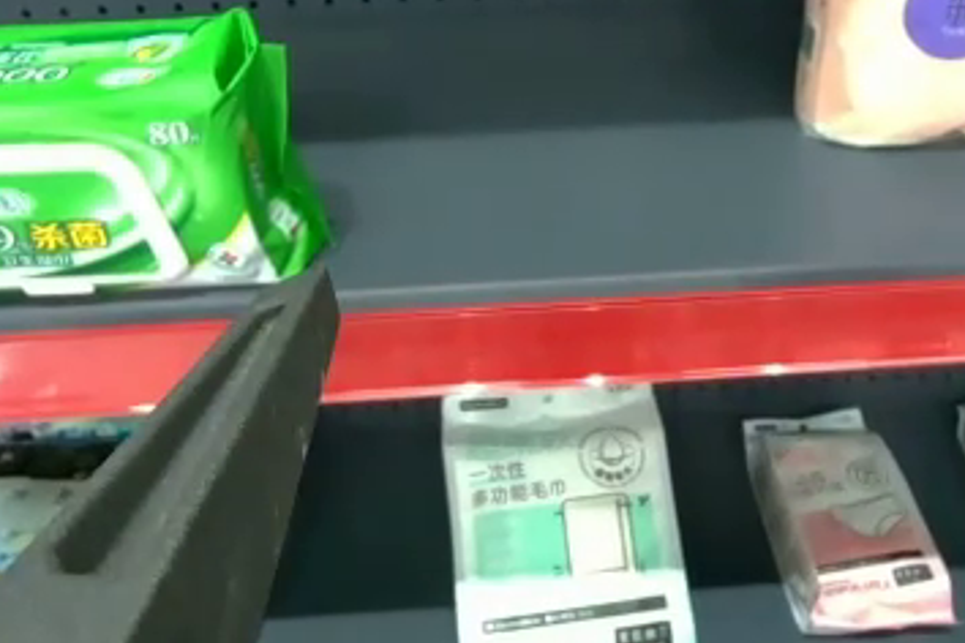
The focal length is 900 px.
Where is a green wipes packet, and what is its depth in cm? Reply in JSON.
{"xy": [34, 151], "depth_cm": 34.2}
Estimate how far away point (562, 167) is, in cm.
46.7
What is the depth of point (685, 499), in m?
0.799
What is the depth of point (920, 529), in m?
0.724
